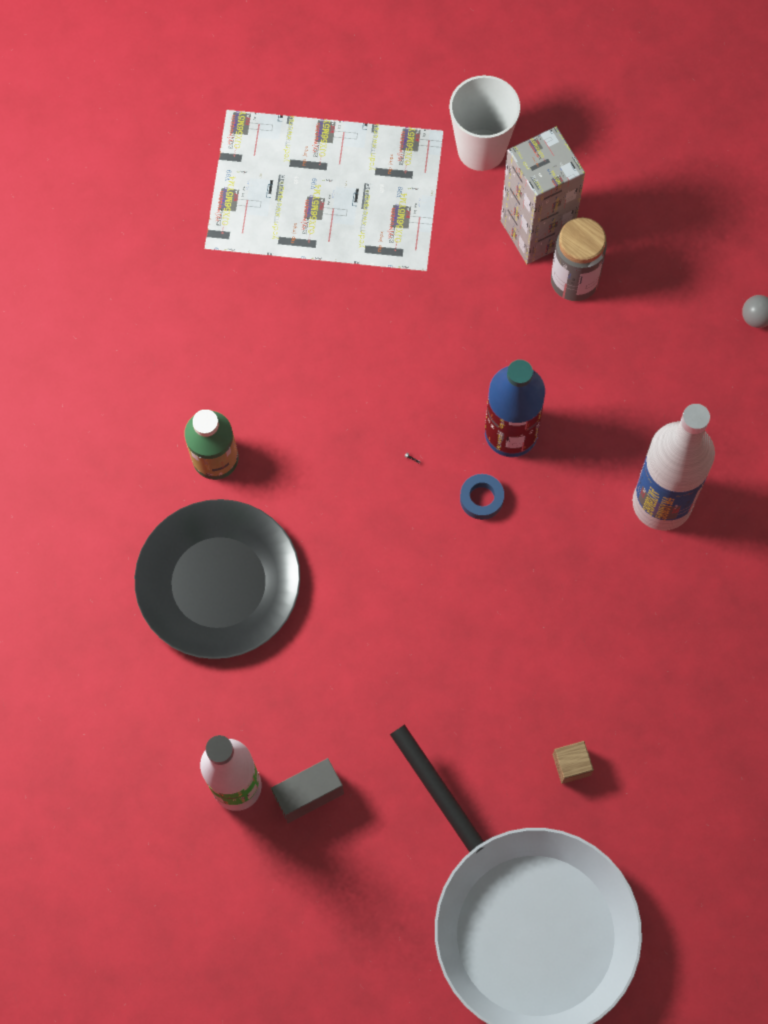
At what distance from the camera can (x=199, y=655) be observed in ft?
7.724

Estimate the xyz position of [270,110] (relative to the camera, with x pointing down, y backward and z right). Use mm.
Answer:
(-548, -2618, -155)

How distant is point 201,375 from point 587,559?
21.82 inches

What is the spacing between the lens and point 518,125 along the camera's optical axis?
2606 millimetres

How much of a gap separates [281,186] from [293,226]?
0.062 meters

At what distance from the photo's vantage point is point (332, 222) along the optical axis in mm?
2564

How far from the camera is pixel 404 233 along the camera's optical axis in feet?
8.390

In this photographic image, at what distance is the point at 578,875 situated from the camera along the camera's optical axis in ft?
7.496

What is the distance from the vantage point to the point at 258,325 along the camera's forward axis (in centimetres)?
251.8

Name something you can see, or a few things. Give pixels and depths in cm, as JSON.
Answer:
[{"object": "bottle", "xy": [514, 409], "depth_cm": 231.2}, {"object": "plate", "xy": [217, 578], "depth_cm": 240.6}]

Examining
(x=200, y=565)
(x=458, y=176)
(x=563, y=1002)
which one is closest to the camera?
(x=563, y=1002)

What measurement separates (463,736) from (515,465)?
0.358 metres

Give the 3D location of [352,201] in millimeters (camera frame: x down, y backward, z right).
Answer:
(-417, -2573, -42)

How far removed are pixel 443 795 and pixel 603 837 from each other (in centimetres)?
20.5

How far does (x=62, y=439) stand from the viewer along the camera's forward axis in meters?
2.471

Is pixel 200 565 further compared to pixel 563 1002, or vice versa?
pixel 200 565

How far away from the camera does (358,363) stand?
2499 mm

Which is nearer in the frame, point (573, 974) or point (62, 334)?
point (573, 974)
